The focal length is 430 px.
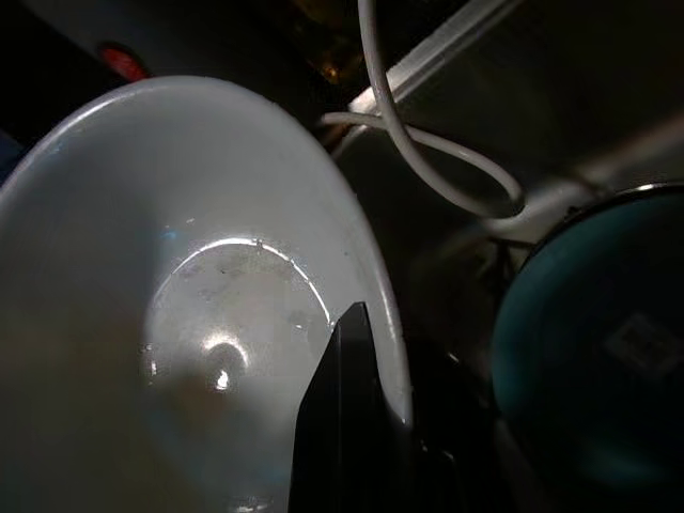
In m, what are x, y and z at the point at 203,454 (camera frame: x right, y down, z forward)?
(-0.044, 0.066, 0.138)

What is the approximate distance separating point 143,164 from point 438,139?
0.305m

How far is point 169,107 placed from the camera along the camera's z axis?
105 millimetres

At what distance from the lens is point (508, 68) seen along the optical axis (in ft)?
1.184

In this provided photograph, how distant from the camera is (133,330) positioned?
0.499 ft

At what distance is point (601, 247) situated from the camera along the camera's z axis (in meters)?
0.283

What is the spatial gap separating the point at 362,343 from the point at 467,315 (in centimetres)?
39.1

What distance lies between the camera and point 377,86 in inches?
11.02

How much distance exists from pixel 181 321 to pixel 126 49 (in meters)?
0.307

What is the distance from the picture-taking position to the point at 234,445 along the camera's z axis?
0.439ft

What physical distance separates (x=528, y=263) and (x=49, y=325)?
0.297 meters

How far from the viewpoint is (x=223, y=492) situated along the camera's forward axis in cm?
13.0

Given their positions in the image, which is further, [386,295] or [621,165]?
[621,165]

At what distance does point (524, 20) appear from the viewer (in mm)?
335

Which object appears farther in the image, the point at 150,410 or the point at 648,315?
the point at 648,315

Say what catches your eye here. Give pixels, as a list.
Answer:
- teal bowl [581, 352]

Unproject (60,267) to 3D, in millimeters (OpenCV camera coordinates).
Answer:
(-91, 6, 140)

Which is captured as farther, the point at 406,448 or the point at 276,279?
the point at 276,279
